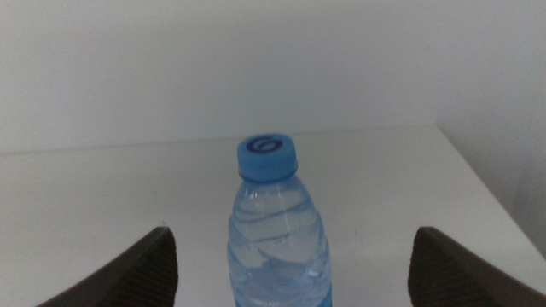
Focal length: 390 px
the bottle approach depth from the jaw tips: 7.6 centimetres.
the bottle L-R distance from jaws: 0.4 centimetres left.
